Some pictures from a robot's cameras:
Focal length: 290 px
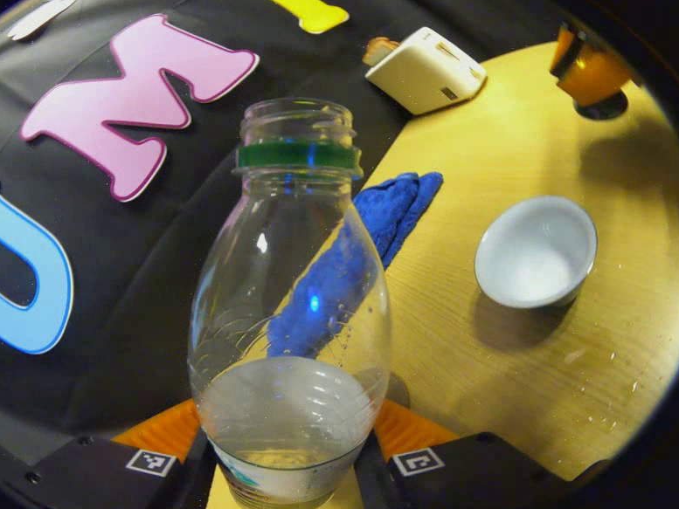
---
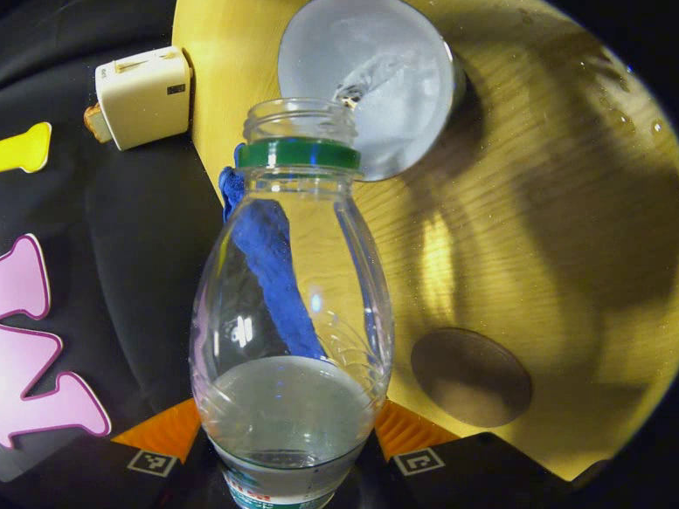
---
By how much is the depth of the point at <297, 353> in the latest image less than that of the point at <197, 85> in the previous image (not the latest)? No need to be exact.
26 cm
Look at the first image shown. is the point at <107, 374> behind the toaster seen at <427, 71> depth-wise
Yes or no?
no
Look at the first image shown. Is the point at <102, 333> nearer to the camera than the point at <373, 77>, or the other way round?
the point at <102, 333>
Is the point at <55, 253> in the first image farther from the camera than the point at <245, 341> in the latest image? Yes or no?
yes
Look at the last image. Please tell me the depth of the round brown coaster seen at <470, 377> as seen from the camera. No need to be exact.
about 14 cm
